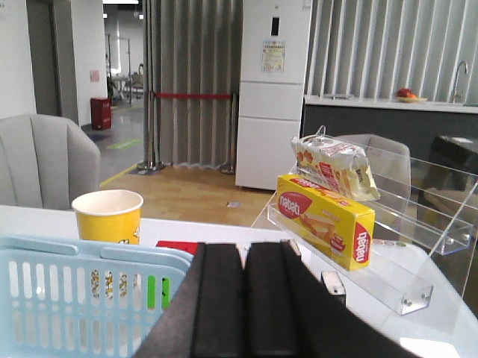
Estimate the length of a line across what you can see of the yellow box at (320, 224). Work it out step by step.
True size: about 9.0 cm
Opposite edges: (312, 244), (335, 193)
Size in the image = sqrt((335 - 312)^2 + (244 - 193)^2) = 56 px
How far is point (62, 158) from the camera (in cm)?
176.2
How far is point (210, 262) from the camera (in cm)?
10.1
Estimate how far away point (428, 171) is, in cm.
51.4
